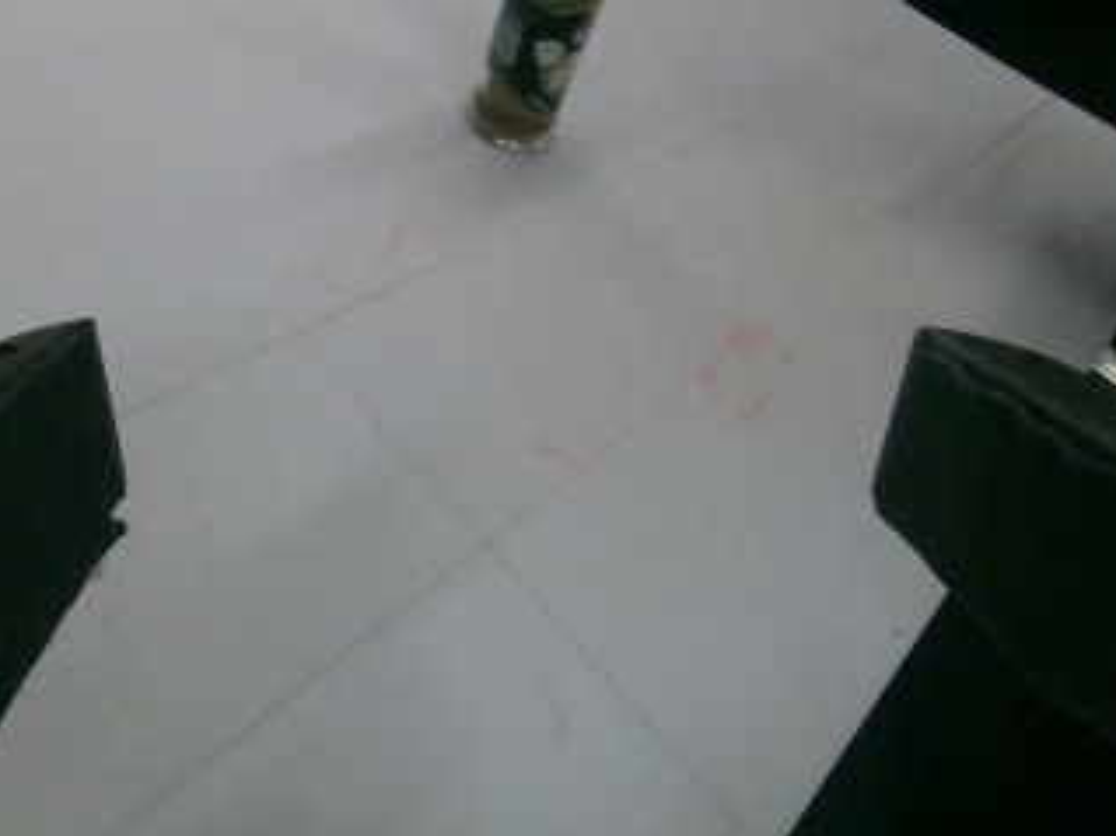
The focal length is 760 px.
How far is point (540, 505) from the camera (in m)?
0.234
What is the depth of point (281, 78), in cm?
32.0
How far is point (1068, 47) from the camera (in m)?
0.512
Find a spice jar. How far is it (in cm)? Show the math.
Location: (516, 113)
Opposite edges: (490, 53), (566, 79)
Size in the image = √((566 − 490)² + (79 − 53)²) = 80 px
Physical size ≈ 3.2 cm
Distance = focal length × physical size ÷ size in the image = 760 × 3.2 ÷ 80 = 30.4 cm
